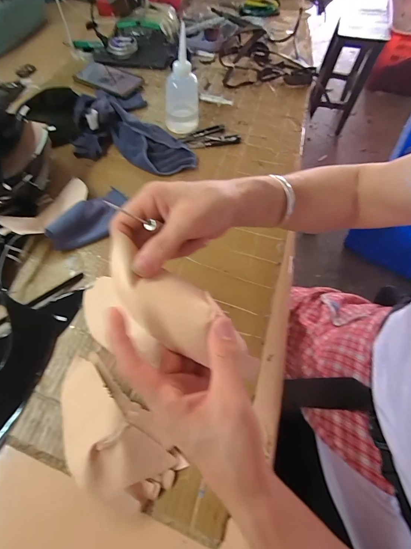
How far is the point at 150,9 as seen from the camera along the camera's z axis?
0.671m

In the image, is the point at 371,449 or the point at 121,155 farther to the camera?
the point at 121,155

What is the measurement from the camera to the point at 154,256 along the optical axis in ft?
0.762

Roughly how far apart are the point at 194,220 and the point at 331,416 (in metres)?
0.269

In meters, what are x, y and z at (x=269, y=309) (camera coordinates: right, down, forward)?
(0.080, 0.043, 0.411)

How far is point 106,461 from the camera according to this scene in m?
0.282

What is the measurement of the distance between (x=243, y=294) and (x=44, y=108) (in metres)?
0.550

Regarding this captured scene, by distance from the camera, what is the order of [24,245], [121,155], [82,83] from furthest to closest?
[82,83] → [121,155] → [24,245]

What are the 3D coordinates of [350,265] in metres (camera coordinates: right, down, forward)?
(0.611, -0.050, 1.377)

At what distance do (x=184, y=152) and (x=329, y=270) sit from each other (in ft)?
3.450

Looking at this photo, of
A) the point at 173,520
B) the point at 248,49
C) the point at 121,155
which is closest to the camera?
the point at 173,520

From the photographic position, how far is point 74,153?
51.3cm

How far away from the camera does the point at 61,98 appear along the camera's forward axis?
1.772 ft

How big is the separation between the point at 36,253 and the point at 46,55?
0.616 metres

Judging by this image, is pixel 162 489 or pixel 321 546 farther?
pixel 162 489

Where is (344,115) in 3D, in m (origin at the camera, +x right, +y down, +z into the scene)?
(0.790, -0.935, 1.772)

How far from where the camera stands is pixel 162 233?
23.4cm

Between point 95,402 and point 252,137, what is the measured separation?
0.526 meters

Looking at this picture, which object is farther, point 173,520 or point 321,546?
point 173,520

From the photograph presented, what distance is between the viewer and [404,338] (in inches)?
12.05

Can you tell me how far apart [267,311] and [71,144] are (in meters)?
0.468

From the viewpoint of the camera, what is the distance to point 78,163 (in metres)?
0.513

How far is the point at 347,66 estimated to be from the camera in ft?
7.240
